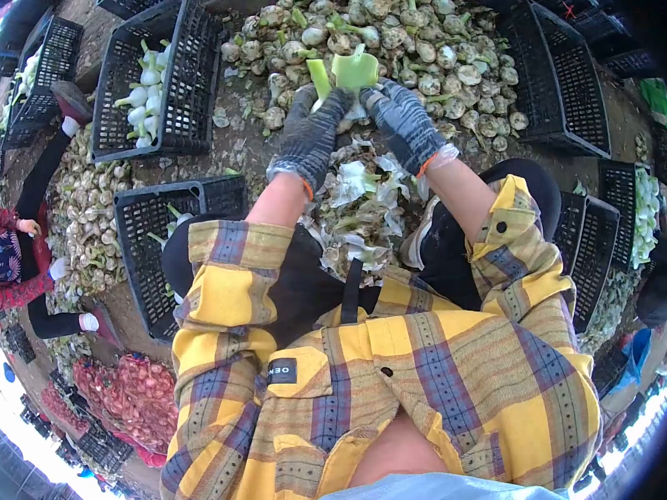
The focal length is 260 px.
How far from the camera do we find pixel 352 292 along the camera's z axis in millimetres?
394

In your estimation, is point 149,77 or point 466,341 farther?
point 149,77

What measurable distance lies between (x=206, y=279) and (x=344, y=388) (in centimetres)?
17.0

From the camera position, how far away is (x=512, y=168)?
299mm

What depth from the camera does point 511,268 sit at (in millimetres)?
242

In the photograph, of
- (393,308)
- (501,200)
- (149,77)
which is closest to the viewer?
(501,200)

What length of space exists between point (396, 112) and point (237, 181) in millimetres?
477

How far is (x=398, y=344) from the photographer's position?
251 mm

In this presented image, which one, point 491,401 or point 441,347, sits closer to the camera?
point 491,401

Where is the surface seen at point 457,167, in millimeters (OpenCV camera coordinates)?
(130, -85, 234)

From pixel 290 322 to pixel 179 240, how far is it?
21.5cm

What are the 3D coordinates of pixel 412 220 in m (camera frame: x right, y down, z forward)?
(0.220, -0.081, 0.684)

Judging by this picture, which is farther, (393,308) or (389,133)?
(393,308)

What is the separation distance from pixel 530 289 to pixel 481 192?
11.7 cm

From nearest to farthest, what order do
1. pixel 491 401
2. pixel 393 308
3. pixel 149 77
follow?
1. pixel 491 401
2. pixel 393 308
3. pixel 149 77

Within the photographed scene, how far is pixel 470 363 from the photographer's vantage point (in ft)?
0.633

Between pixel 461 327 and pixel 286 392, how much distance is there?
18.4 cm

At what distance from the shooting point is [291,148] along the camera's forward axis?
0.255 metres

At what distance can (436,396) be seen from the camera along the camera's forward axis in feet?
0.620

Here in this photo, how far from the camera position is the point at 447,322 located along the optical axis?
0.250 meters

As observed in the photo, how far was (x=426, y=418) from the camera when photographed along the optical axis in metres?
0.150

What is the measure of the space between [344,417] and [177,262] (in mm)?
258

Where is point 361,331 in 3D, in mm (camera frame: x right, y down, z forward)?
(33, 93, 282)
